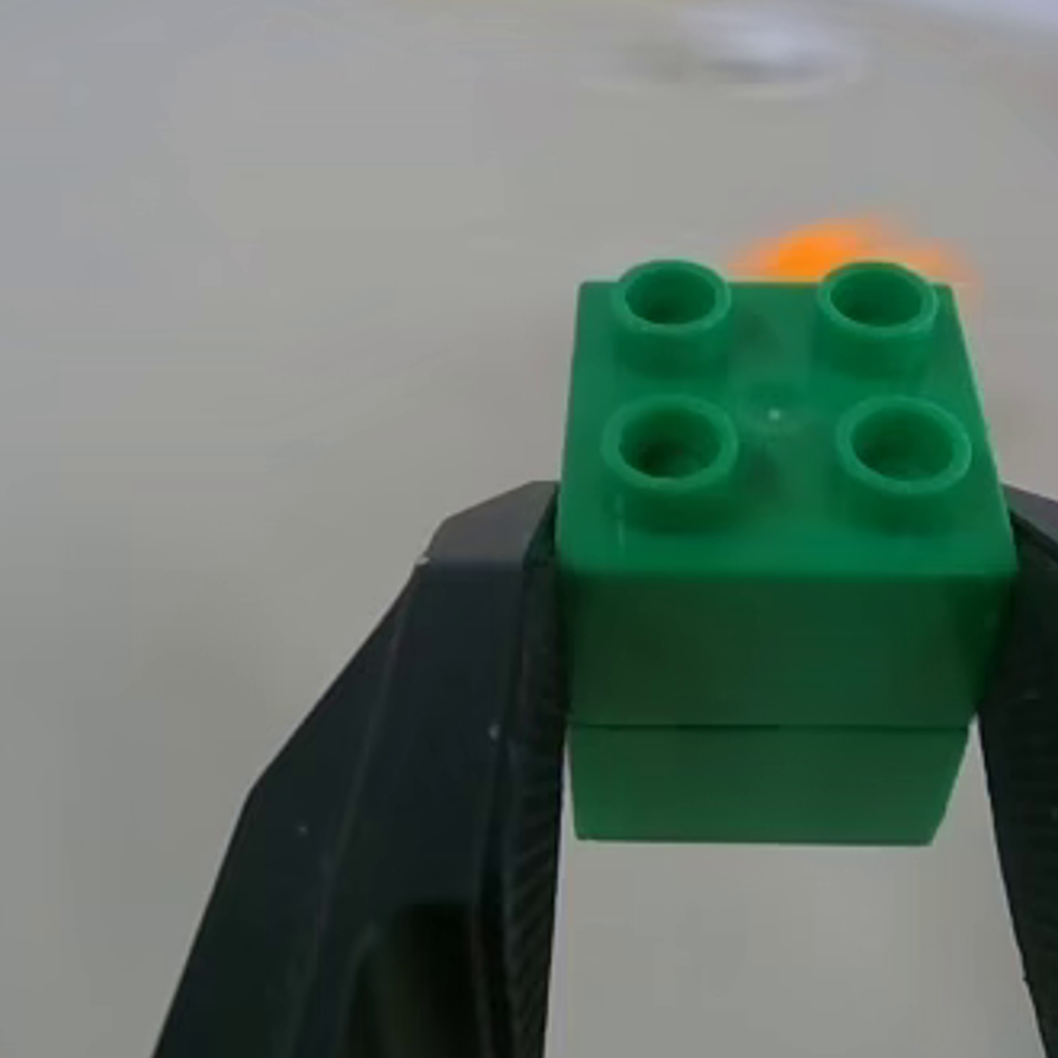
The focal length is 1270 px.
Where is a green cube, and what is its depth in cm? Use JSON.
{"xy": [774, 556], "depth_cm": 8.4}
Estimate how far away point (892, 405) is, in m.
0.088
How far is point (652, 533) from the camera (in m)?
0.085
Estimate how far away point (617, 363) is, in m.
0.097
